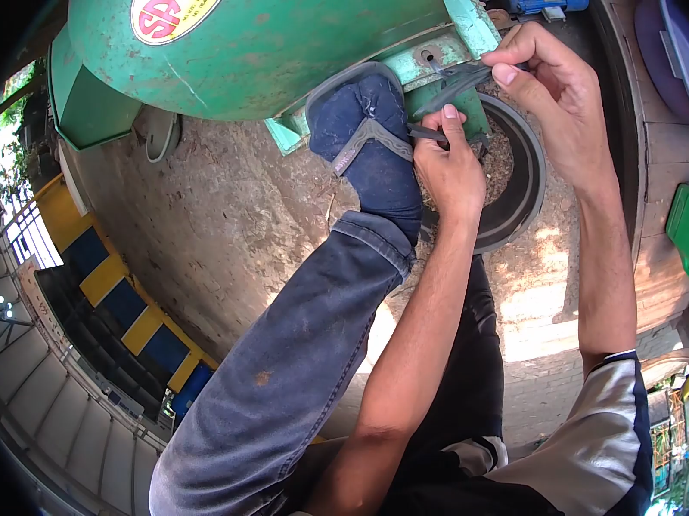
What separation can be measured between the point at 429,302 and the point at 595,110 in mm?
232

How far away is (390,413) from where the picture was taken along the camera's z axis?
10.30 inches

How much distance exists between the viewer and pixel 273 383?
188 millimetres

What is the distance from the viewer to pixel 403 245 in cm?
28.3

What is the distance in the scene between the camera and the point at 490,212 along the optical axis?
89.1 centimetres

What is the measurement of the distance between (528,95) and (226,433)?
30.7cm

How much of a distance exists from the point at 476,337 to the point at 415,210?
42.5 centimetres

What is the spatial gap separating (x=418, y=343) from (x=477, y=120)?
0.285 meters

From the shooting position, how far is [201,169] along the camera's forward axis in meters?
1.412

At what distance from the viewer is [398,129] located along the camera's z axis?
0.728 feet

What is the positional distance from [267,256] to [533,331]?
1.686m

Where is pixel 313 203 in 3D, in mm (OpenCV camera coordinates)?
(-153, -266, 1267)

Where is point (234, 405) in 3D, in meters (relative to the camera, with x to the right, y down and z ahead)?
(-0.088, 0.113, 0.169)

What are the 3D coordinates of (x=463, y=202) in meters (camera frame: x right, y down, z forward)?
(0.118, -0.056, 0.240)

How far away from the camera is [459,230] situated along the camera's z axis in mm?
246

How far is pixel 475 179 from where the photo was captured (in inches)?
9.15

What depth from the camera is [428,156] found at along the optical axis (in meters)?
0.251

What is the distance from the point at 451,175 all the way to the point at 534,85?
14.2cm
